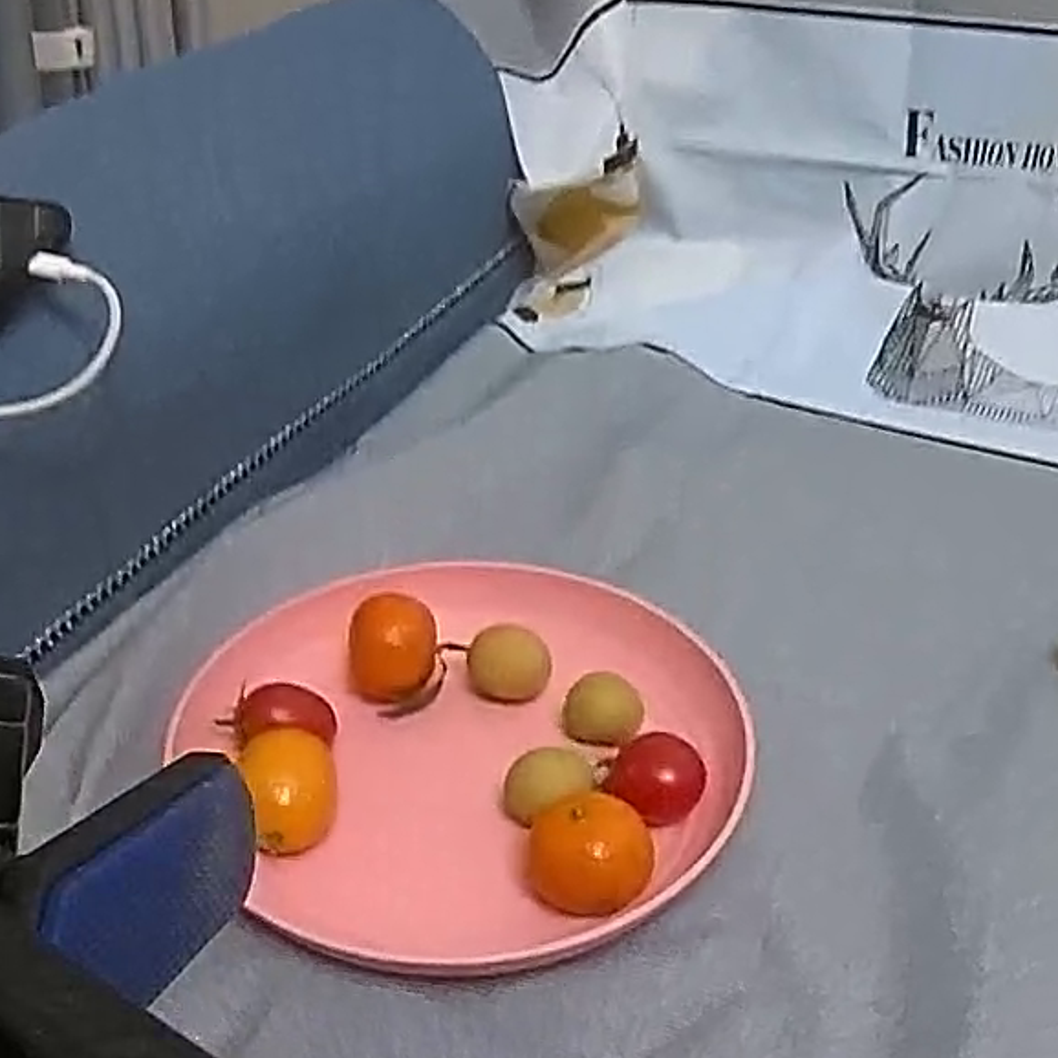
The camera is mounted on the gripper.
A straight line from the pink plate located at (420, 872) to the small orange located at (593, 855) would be 62 mm long.
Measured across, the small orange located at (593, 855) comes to 38 mm.
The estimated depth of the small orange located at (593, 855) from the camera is 399 mm.
